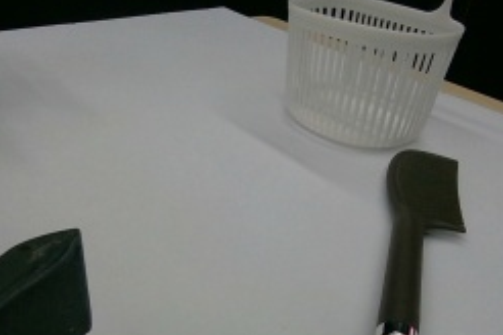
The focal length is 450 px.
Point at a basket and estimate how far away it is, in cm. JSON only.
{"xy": [369, 48], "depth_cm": 30.8}
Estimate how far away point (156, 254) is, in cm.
24.7
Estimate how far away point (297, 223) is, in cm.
27.9
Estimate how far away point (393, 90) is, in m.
0.326
